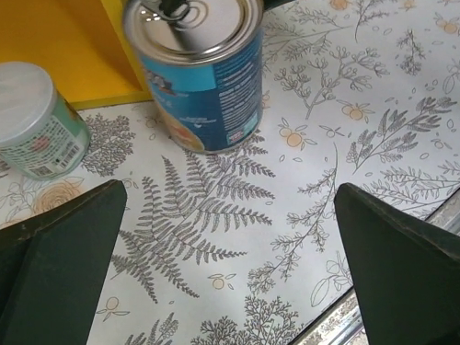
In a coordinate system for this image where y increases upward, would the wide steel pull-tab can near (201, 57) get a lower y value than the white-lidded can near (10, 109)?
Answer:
no
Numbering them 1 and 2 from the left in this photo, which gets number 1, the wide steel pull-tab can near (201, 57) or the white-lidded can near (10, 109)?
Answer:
the white-lidded can
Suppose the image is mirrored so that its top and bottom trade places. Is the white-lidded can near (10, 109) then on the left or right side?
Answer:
left
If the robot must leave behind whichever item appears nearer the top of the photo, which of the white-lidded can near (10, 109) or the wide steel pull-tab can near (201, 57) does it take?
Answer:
the white-lidded can
